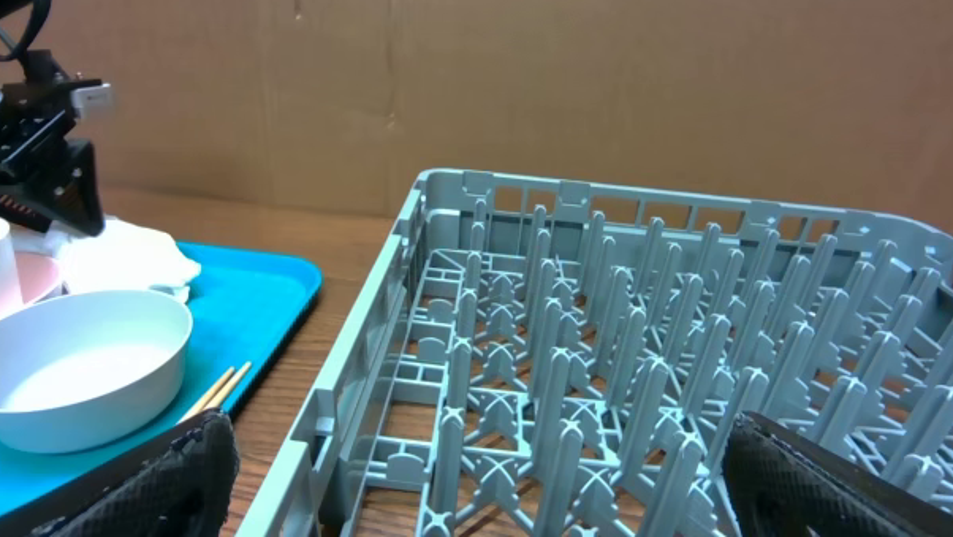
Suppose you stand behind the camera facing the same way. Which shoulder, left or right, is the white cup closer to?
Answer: Left.
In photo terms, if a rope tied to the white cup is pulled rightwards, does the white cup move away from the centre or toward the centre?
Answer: Toward the centre.
